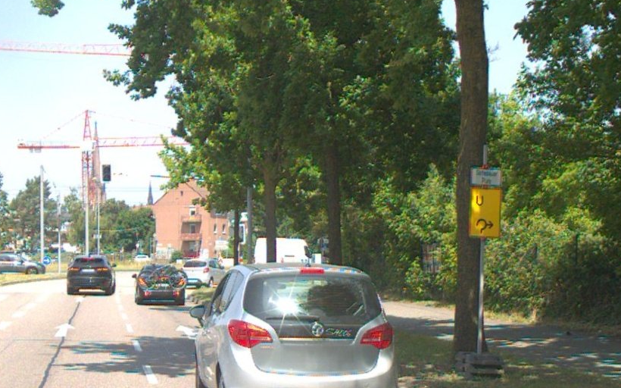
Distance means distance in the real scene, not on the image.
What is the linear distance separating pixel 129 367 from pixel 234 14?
8.80m

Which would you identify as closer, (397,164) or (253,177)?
(397,164)

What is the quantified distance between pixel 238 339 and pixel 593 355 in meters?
10.3

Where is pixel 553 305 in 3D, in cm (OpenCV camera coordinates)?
(553, 244, 2838)

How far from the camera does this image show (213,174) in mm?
43586

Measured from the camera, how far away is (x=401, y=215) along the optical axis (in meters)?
40.3

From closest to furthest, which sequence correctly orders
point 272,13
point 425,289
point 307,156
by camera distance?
point 272,13
point 307,156
point 425,289

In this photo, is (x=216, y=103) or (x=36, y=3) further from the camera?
(x=216, y=103)

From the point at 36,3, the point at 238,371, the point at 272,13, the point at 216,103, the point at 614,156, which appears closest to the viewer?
the point at 238,371

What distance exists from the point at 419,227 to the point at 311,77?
42.3 feet

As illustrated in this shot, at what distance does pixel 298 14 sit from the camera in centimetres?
2549

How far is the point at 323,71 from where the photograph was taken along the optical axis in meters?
24.5

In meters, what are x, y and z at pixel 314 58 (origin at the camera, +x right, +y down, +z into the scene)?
(0.07, -2.51, 24.12)

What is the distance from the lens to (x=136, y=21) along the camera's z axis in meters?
19.3

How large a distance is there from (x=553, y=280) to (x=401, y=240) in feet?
46.8

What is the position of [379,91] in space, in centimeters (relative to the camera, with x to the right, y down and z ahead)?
(133, -190, 2425)

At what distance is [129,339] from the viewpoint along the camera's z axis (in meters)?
25.0

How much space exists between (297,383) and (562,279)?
1828 cm

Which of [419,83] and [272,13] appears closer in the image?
[272,13]

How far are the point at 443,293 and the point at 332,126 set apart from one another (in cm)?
1301

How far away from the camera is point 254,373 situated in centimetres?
1080

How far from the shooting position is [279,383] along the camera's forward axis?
10768 mm

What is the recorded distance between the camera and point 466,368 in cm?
1628
